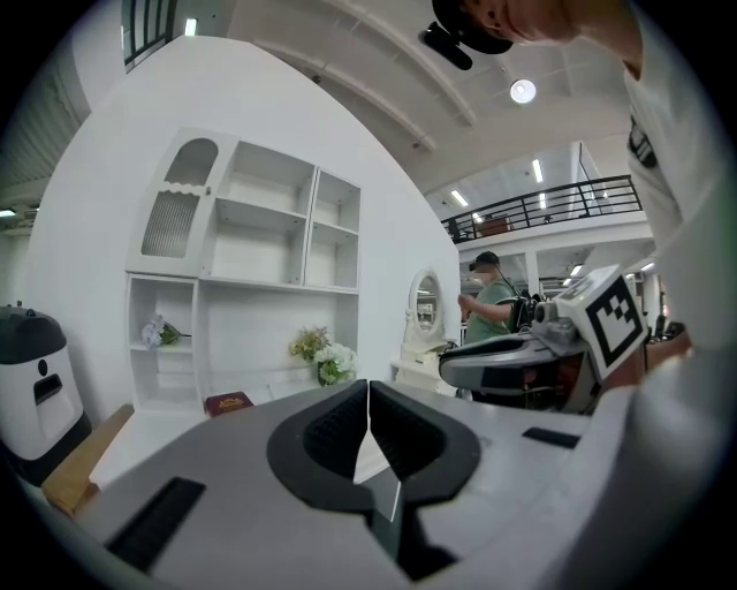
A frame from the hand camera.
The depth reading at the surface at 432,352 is 1.41 meters.
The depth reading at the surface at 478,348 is 0.17 meters.
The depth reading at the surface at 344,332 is 0.97 meters.
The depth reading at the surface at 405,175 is 1.68 meters.
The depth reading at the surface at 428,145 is 4.31 meters.
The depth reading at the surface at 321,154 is 1.03 meters.
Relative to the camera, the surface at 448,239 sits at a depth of 2.19 meters.
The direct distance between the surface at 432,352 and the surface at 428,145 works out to 6.11 meters.
